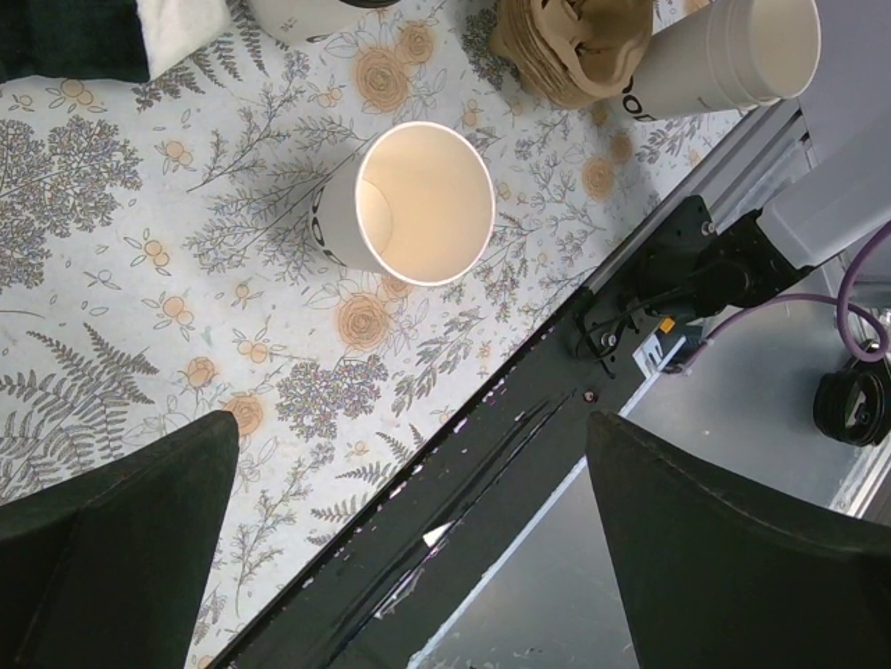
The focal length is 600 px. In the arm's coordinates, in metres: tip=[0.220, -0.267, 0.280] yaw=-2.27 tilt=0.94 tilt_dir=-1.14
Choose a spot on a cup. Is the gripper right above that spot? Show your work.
Cup: pixel (401, 209)
Spot straight below the gripper: (204, 348)
Offset right in the picture: about 0.130 m
Offset up in the picture: about 0.095 m
Picture right, in the arm's axes = (cos(yaw), sin(yaw)) = (cos(-2.27), sin(-2.27)) = (-0.644, -0.765)
Picture up, in the arm's axes = (-sin(yaw), cos(yaw)) = (0.765, -0.644)
Move = offset right * picture right + offset up * picture up = 0.130 * (-0.644, -0.765) + 0.095 * (0.765, -0.644) = (-0.011, -0.161) m
New position = tip + move = (0.220, -0.267) + (-0.011, -0.161) = (0.209, -0.428) m
Distance to move = sqrt((-0.011)^2 + (-0.161)^2) = 0.161 m
Lined up (within 0.02 m)? 0.161 >= 0.02, so no
